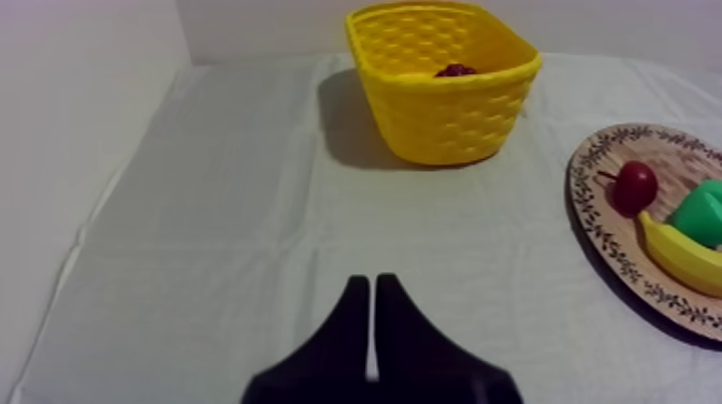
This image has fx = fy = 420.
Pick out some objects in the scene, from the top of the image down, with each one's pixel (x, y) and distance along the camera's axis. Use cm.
- yellow basket: [398, 49]; 54.9 cm
- purple grape bunch: [453, 69]; 47.9 cm
- brown patterned plate: [679, 160]; 41.5 cm
- red toy fruit: [635, 187]; 34.9 cm
- white tablecloth: [250, 199]; 42.3 cm
- green toy pepper: [698, 217]; 30.2 cm
- yellow banana: [698, 267]; 27.7 cm

